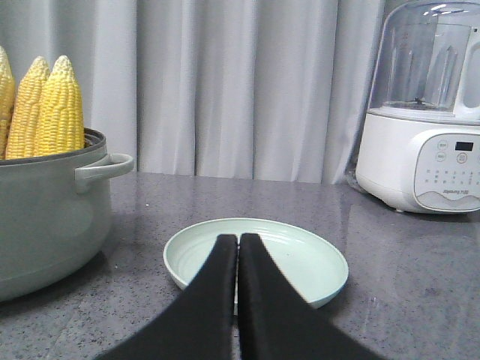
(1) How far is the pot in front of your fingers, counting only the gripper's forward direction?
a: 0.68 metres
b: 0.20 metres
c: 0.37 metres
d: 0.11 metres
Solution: b
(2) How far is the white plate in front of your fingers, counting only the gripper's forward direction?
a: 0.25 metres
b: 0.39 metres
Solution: a
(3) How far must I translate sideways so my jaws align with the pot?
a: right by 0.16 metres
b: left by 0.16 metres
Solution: b
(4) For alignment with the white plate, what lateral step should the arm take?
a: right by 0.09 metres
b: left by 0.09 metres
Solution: a
